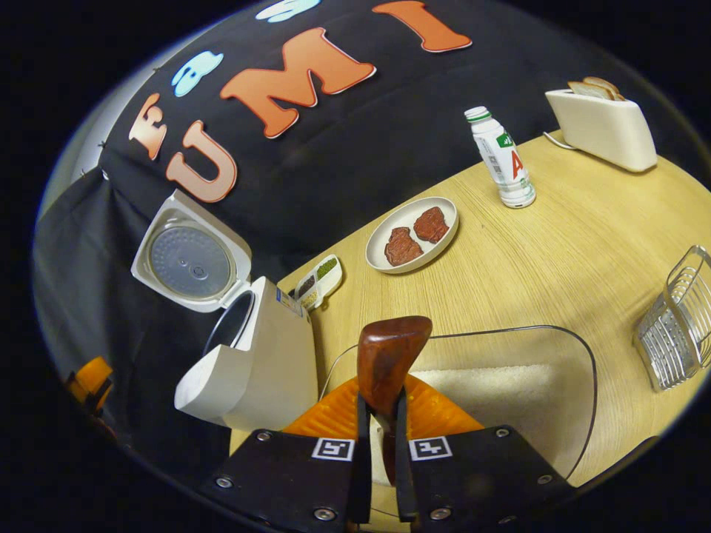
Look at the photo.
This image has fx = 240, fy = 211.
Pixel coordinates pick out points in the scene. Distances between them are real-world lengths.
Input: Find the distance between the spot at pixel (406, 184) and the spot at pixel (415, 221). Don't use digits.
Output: Twenty-four centimetres
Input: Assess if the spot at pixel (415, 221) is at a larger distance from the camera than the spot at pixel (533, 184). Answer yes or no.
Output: Yes
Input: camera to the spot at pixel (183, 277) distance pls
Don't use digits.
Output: Forty-three centimetres
